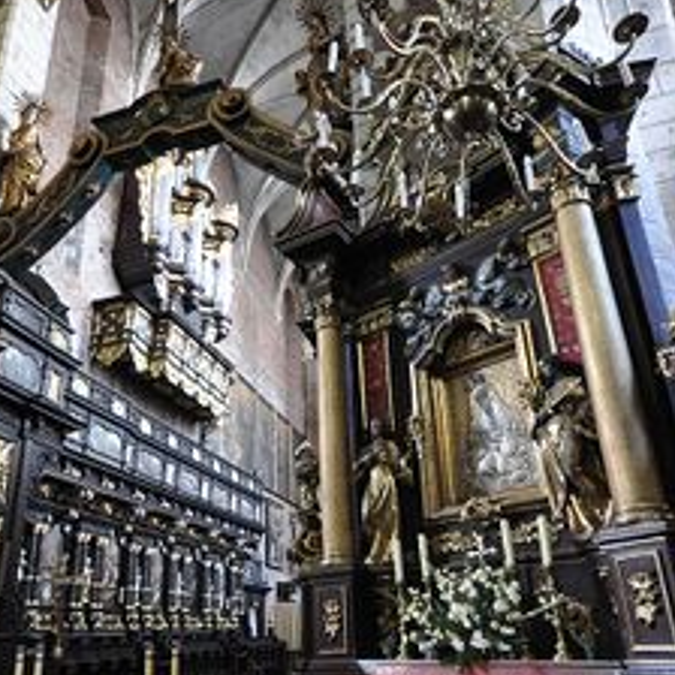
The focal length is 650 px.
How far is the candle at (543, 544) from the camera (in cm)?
371.1
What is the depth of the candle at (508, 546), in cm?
389.3
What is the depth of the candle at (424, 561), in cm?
433.2
